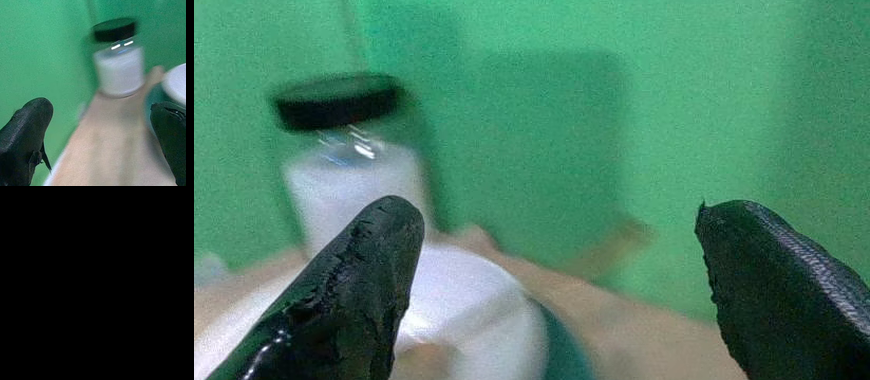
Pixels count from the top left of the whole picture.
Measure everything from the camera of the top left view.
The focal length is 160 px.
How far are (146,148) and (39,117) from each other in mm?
195

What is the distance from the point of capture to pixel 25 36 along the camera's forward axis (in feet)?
0.628

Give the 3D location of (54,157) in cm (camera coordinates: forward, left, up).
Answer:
(23.8, 5.8, -9.9)

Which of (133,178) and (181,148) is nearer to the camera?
(181,148)

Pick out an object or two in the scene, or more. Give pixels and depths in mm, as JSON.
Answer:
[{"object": "jar", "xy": [118, 58], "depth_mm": 290}]

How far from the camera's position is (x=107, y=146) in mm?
245

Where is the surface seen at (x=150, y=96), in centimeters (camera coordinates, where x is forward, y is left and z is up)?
(28.1, -10.2, -0.6)

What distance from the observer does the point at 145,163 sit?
0.212 meters

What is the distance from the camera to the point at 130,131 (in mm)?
259

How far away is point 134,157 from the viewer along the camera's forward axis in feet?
0.724

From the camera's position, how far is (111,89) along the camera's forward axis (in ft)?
1.079

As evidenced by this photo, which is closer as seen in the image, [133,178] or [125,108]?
[133,178]

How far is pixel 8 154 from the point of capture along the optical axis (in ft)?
0.181

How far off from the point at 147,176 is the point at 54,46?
22.1 cm

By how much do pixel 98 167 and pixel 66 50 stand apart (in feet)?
0.627

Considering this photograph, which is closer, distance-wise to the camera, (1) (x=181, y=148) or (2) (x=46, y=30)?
(1) (x=181, y=148)

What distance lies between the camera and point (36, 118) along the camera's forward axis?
0.246 feet

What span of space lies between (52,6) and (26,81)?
0.128 metres
